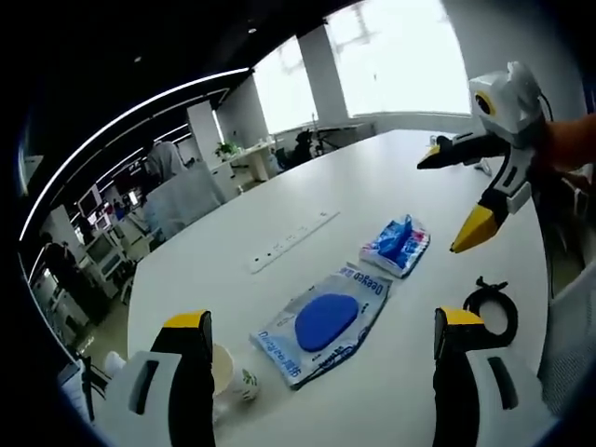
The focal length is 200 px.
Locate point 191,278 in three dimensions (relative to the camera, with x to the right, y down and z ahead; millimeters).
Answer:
(-348, 137, 452)

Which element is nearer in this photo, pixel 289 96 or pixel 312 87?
pixel 312 87

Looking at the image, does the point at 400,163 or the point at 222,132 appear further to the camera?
the point at 222,132

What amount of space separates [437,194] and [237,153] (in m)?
3.483

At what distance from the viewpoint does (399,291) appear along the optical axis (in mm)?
293

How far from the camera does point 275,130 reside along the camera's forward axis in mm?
3963

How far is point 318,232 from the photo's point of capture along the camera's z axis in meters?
0.497

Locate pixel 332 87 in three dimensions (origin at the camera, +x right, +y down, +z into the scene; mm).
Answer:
(230, -2116, 2381)

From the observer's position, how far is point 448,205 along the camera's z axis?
0.452 m

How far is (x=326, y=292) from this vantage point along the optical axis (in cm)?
31.7

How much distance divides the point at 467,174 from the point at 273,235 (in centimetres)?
73.9

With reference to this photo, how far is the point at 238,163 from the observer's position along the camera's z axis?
4.952 metres

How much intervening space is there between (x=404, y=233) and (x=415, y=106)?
231.4cm

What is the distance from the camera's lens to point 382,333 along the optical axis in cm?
24.2

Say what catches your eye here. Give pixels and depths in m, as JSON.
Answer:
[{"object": "blue packet", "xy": [324, 321], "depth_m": 0.270}, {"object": "worktop", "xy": [279, 209], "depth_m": 0.668}]

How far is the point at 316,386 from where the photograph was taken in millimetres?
198

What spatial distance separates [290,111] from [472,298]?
4039 millimetres

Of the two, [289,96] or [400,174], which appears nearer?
[400,174]
